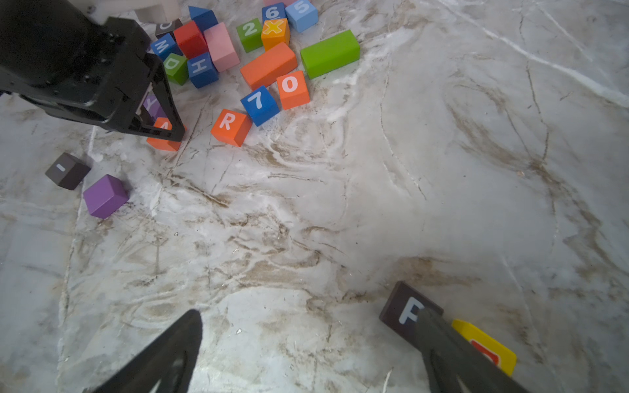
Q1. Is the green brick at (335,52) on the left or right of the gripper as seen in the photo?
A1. right

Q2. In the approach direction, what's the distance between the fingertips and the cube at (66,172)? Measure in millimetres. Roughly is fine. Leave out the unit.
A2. 158

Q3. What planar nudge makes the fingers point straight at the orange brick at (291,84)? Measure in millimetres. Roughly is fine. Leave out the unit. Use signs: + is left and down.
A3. [21, -82]

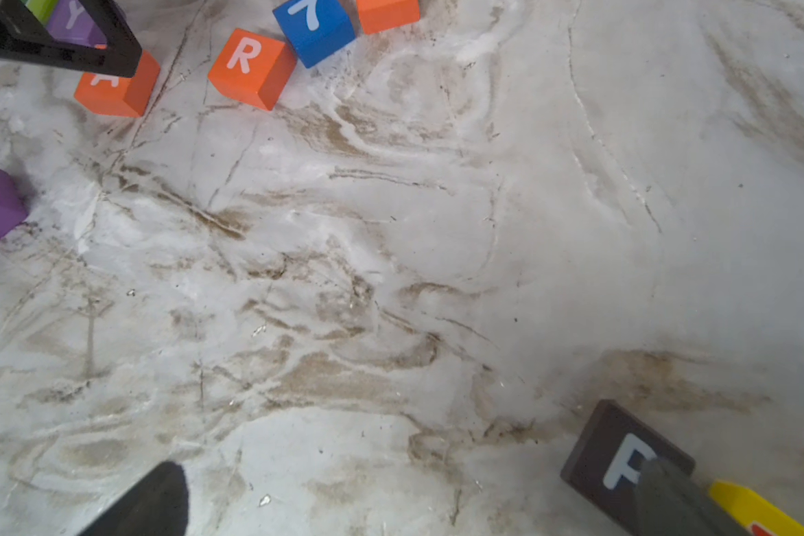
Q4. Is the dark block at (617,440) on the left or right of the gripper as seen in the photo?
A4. right

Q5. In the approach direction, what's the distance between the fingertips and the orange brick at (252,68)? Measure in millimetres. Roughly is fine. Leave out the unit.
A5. 162

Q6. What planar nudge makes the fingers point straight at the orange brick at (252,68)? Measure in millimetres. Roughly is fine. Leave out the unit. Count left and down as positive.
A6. [78, -51]

